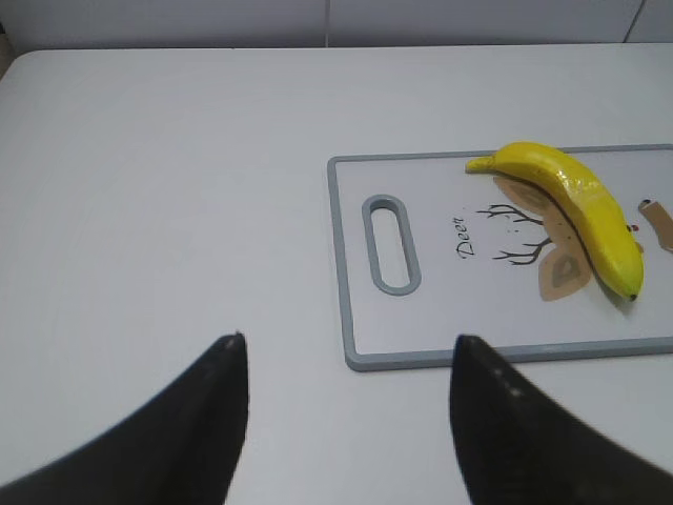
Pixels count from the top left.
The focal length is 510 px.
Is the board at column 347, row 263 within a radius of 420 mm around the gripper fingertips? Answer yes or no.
Yes.
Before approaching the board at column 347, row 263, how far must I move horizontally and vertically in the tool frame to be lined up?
Right: 3 mm, then down: 100 mm.
